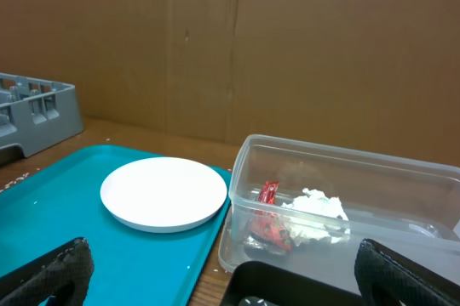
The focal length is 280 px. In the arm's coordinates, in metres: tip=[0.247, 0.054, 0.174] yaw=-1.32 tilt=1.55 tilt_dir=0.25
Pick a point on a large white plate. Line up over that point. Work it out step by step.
Large white plate: pixel (163, 194)
Where the gripper would land: below the picture
Error right in the picture ≈ -0.077 m
Error up in the picture ≈ 0.286 m
Picture right, in the arm's axes = (cos(yaw), sin(yaw)) = (cos(-1.32), sin(-1.32)) = (0.248, -0.969)
Picture up, in the arm's axes = (-sin(yaw), cos(yaw)) = (0.969, 0.248)
Move = error right × picture right + error up × picture up = -0.077 × (0.248, -0.969) + 0.286 × (0.969, 0.248) = (0.258, 0.146) m
Goal = tip + move = (0.247, 0.054) + (0.258, 0.146) = (0.505, 0.200) m
Distance to move = √(0.258² + 0.146²) = 0.296 m
Lined up before moving (within 0.02 m)? 0.296 ≥ 0.02, so no
